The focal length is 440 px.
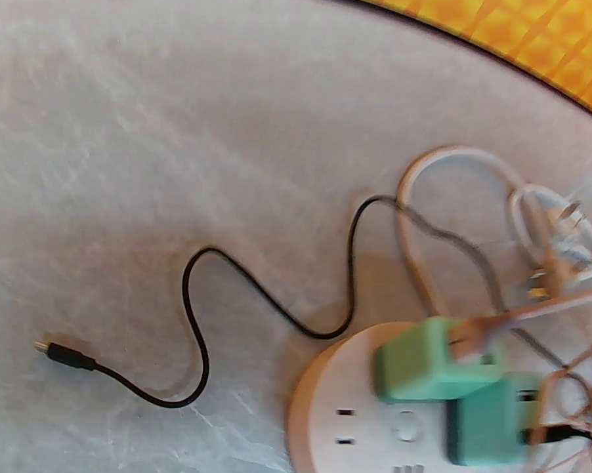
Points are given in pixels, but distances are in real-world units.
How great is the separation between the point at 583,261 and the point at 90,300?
386 mm

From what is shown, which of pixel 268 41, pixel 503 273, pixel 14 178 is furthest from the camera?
pixel 268 41

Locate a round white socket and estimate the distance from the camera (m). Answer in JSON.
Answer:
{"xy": [361, 438], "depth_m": 0.175}

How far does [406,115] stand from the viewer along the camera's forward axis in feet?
1.05

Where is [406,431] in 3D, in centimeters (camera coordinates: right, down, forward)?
(5.2, 8.7, 18.3)

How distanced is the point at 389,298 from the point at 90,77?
228mm

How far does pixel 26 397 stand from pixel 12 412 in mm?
10

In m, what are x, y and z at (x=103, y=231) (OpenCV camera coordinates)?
(-0.095, -0.004, 0.205)

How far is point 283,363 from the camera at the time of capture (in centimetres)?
20.8

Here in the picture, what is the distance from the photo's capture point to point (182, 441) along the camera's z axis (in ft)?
0.58

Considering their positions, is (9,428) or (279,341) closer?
(9,428)

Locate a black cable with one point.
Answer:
[197,335]

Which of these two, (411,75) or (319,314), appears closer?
(319,314)

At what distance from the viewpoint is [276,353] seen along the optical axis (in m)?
0.21

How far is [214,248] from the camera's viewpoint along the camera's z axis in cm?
22.1

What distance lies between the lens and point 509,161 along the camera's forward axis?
349 millimetres

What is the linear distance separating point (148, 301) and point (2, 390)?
0.08m

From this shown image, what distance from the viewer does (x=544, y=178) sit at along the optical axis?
1.192ft

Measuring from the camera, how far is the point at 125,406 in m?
0.17
